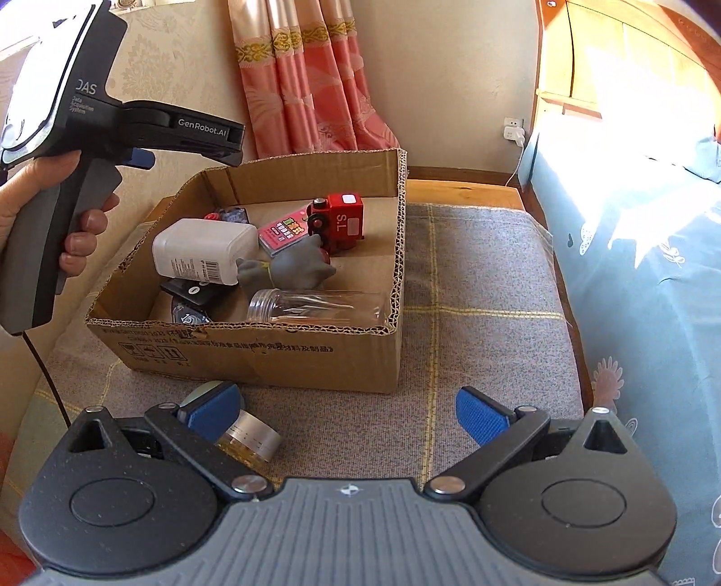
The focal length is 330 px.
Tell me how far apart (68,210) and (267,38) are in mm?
733

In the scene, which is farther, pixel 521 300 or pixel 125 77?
pixel 125 77

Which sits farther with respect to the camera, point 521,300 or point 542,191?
point 542,191

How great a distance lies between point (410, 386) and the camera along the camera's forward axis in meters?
0.24

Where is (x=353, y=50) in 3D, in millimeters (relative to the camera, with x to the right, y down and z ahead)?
(18, -877, 891)

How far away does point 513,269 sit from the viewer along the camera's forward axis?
0.30 metres

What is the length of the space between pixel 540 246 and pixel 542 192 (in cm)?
85.6

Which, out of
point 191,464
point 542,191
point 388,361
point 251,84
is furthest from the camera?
point 542,191

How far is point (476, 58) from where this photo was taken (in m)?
0.96

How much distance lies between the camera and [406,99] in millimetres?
1148

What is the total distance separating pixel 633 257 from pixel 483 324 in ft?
1.70

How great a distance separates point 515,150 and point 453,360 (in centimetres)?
139.0

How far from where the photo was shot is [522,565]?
34 millimetres

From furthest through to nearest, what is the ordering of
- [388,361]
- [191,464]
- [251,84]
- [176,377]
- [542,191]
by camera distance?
1. [542,191]
2. [251,84]
3. [176,377]
4. [388,361]
5. [191,464]

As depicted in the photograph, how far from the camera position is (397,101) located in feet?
3.79

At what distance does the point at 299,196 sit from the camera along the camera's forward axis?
15.44 inches

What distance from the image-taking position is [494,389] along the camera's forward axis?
227 millimetres

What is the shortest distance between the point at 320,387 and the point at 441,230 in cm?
21.7

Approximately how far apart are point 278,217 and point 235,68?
623mm

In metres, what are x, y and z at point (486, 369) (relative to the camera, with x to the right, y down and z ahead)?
(0.105, 0.046, 0.238)

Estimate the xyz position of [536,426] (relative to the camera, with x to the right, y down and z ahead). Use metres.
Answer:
(0.050, 0.031, 0.075)

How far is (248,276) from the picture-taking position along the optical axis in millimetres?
245

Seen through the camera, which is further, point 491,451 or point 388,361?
point 388,361
